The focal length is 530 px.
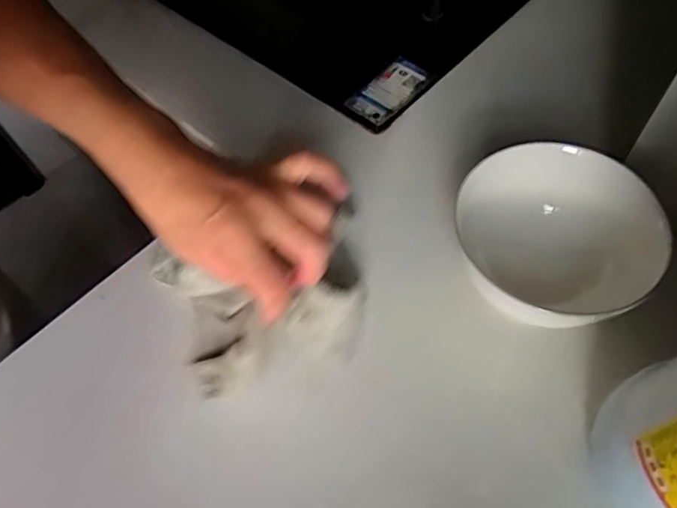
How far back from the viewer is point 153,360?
1.356 ft

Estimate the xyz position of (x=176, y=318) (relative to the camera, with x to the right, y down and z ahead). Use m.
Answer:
(-0.127, 0.051, 0.413)

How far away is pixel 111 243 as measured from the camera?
1.558 meters

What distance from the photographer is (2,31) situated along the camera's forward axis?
0.308 metres

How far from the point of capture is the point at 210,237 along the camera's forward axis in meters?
0.295

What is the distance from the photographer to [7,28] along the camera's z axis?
0.308 m

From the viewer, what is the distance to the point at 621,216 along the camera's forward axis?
1.175ft

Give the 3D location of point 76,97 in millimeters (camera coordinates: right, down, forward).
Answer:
(-153, -91, 305)

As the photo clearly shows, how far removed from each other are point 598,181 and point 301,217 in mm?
208

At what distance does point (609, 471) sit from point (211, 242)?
0.841ft

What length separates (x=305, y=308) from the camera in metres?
0.346

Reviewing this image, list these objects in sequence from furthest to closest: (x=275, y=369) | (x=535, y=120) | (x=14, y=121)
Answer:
(x=14, y=121)
(x=535, y=120)
(x=275, y=369)

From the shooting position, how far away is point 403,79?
19.39 inches

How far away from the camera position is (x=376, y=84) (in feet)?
1.614

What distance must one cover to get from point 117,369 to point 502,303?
29.1 cm

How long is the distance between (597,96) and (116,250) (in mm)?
1393

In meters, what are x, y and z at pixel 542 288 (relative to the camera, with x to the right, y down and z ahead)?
(0.132, 0.022, 0.350)

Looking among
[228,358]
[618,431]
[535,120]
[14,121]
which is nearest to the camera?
[618,431]

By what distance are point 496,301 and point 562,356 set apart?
9.9 cm

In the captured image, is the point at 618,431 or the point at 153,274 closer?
the point at 618,431

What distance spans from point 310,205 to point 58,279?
1.424 metres

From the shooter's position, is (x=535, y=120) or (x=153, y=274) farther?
(x=535, y=120)

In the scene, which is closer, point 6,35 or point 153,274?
point 6,35
